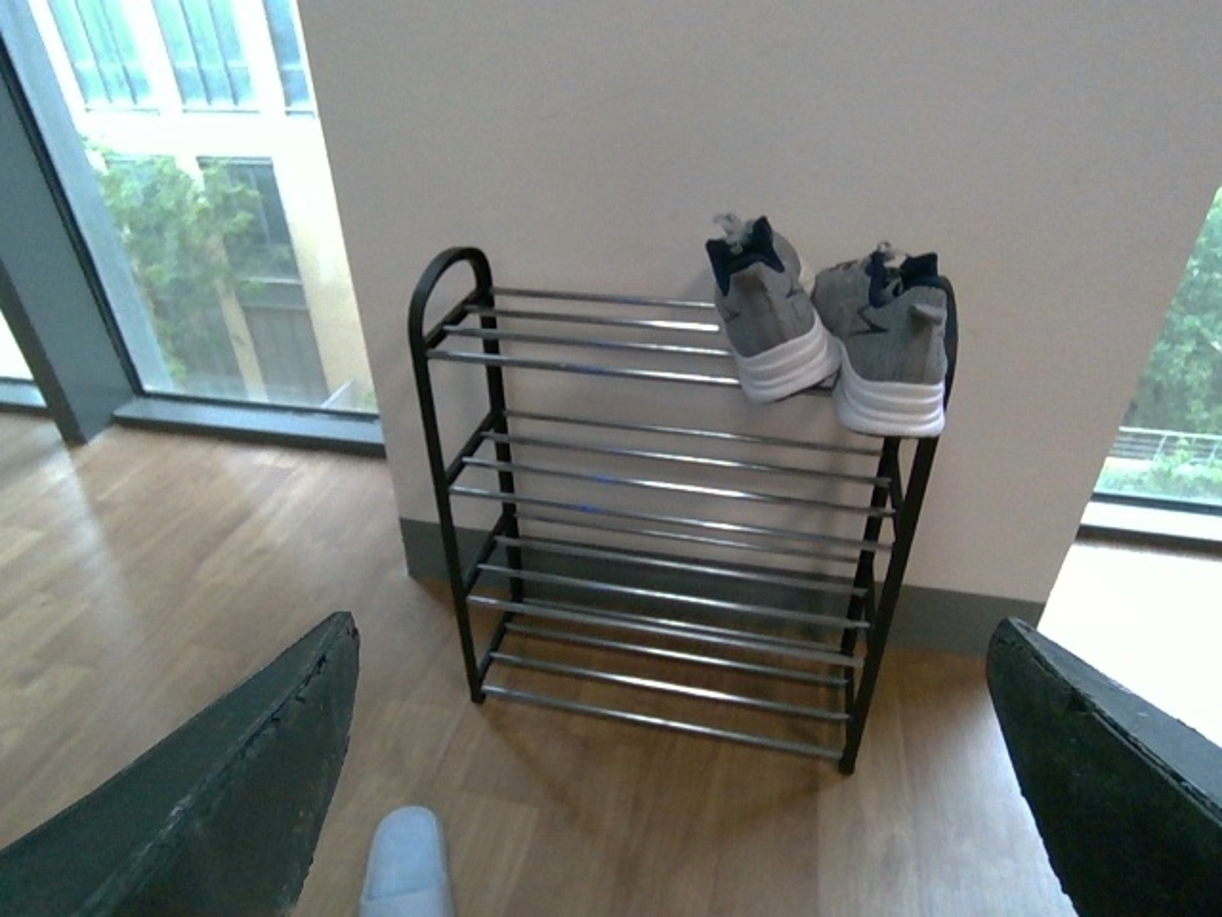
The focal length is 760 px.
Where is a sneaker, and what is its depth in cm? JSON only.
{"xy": [787, 354], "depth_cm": 58.5}
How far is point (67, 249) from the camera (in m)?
1.537
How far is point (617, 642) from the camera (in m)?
1.023
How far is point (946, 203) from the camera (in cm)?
69.9
